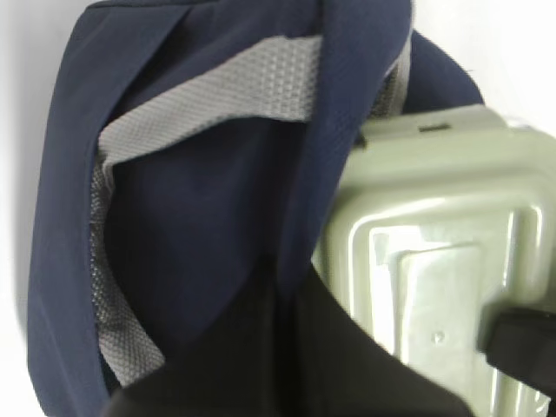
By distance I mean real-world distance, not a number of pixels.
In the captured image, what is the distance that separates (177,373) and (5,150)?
0.267 m

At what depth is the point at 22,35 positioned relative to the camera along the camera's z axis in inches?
10.48

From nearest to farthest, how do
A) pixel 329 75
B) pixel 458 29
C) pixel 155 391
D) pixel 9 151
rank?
pixel 155 391, pixel 329 75, pixel 9 151, pixel 458 29

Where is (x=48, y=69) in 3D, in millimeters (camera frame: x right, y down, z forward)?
(-145, -79, 273)

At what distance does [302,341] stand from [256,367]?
1.5cm

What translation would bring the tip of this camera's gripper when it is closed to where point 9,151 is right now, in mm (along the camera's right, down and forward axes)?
(-172, -59, 152)

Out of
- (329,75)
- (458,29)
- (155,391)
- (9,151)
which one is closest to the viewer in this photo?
(155,391)

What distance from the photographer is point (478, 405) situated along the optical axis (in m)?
0.148

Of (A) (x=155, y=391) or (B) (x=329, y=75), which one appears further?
(B) (x=329, y=75)

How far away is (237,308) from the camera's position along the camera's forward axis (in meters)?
0.087

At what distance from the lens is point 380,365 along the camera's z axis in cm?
6.8

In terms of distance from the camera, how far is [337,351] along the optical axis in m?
0.072

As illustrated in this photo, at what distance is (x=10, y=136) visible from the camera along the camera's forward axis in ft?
0.890

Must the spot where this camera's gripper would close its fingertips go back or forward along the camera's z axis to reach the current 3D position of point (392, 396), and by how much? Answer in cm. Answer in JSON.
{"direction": "back", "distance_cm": 6.3}

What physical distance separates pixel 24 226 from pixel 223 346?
252 millimetres

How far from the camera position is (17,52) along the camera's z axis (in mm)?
267

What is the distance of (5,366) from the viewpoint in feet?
0.941

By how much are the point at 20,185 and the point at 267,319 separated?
0.246 m

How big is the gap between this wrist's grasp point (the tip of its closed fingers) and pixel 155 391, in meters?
0.066

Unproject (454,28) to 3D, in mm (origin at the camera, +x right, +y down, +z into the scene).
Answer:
(168, -158, 410)

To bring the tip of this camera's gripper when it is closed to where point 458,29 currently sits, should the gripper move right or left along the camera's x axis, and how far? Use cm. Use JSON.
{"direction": "right", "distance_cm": 17.0}

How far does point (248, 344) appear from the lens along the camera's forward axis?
0.074 metres

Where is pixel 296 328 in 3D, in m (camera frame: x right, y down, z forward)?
(0.004, 0.027, 0.086)

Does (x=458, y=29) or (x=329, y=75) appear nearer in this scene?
(x=329, y=75)

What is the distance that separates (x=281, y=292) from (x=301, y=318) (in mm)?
16

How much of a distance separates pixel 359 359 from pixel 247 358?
18mm
